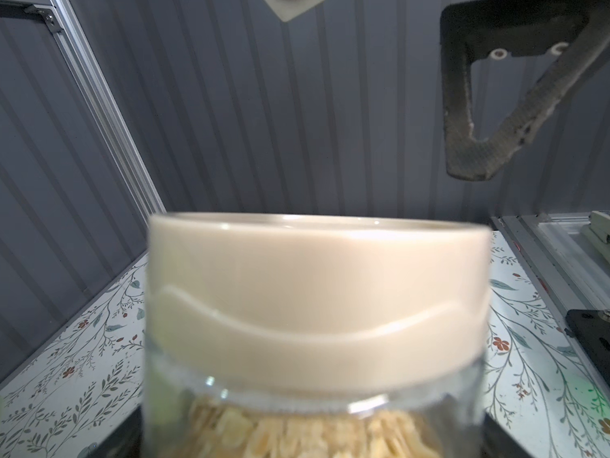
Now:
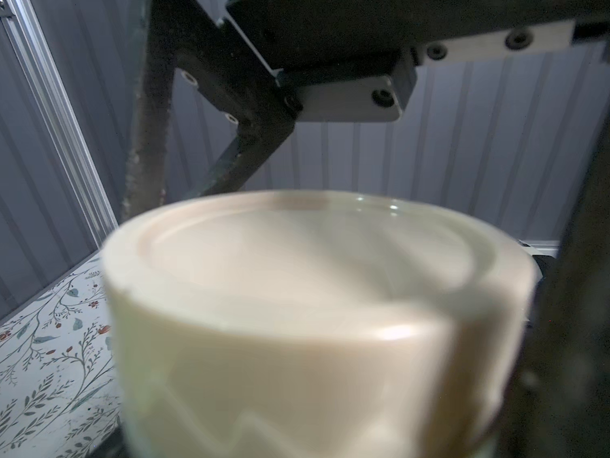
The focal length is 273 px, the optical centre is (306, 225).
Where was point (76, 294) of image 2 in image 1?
[138, 285]
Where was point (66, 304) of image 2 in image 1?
[130, 295]
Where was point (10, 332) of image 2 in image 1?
[88, 321]
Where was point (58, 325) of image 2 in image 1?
[124, 315]
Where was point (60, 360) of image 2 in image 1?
[128, 348]
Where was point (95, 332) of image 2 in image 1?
hidden
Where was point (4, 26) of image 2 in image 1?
[56, 41]
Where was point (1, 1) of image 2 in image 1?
[50, 17]
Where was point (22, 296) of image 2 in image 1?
[96, 287]
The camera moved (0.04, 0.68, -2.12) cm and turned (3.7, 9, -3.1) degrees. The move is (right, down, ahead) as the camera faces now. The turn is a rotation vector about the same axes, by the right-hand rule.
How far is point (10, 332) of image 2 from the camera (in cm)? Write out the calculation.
In image 1: (88, 321)
Lens distortion: small, but non-square pixels can throw off triangulation
Depth ≈ 40.1 cm
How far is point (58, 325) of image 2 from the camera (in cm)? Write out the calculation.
In image 1: (124, 315)
Lens distortion: small, but non-square pixels can throw off triangulation
Depth ≈ 41.1 cm
